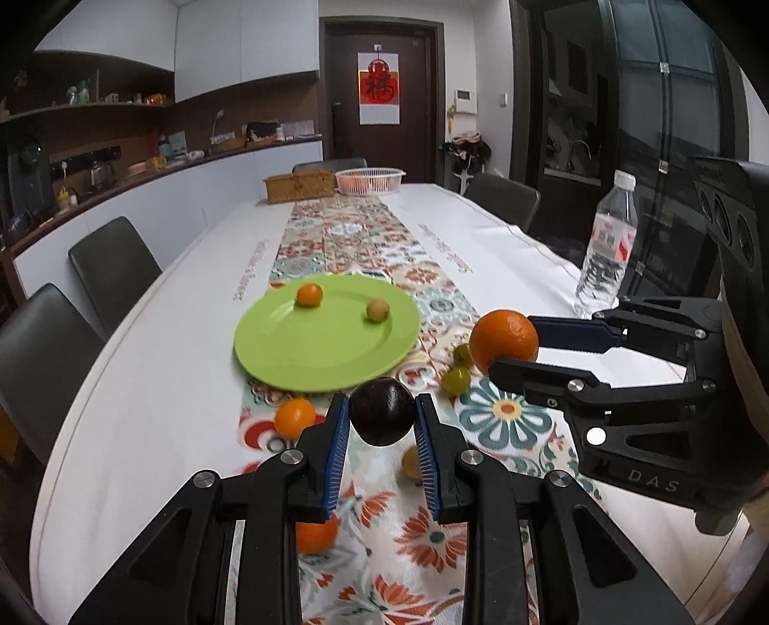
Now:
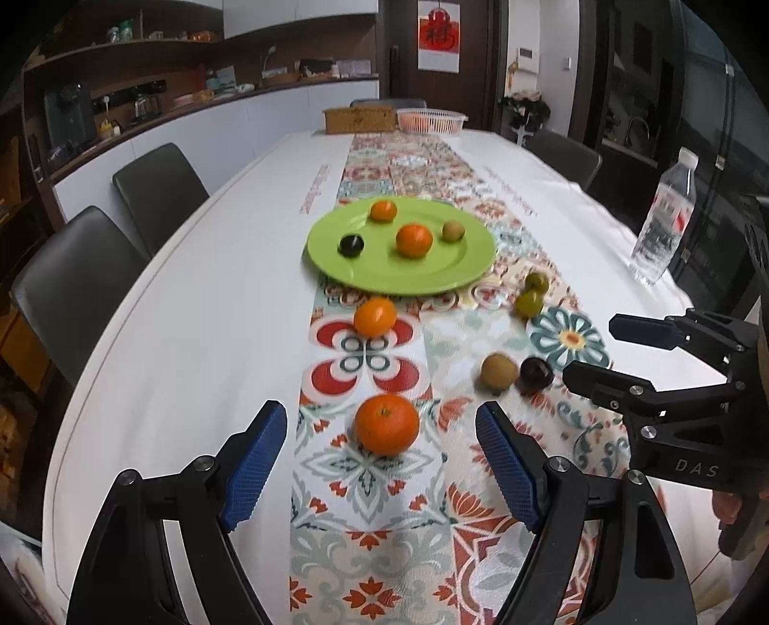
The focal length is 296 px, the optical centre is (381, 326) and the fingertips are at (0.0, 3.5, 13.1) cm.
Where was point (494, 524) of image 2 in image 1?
[425, 609]
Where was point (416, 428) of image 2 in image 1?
[339, 524]
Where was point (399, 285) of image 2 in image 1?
[320, 379]
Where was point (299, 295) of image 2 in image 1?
[226, 396]
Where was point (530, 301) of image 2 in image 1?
[456, 378]
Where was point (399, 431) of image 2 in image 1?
[322, 528]
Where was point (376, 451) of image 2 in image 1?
[302, 548]
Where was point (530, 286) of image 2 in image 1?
[458, 361]
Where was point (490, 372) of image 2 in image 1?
[412, 463]
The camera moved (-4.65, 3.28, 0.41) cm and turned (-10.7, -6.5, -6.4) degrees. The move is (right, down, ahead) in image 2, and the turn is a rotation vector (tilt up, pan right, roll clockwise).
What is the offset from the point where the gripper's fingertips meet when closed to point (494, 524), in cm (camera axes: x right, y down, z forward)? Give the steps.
In image 1: (425, 609)
Lens distortion: too large to triangulate
Estimated depth ≈ 14.6 cm
Right of the camera ≈ 7.1 cm
Down from the camera ≈ 12.5 cm
From the fingertips = (right, down, depth) - fingertips = (7.1, 12.5, 14.6) - (0.0, 3.5, 13.1) = (7.1, 9.0, 1.5) cm
Would the fingertips close on that exact spot? no
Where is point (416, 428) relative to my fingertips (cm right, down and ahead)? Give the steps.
In image 1: (339, 524)
Lens distortion: too large to triangulate
Estimated depth ≈ 17.7 cm
Right of the camera ≈ 2.2 cm
Down from the camera ≈ 6.4 cm
From the fingertips = (right, down, depth) - fingertips = (2.2, 6.4, 17.7) - (0.0, 3.5, 13.1) = (2.2, 2.9, 4.6) cm
Would the fingertips close on that exact spot? no
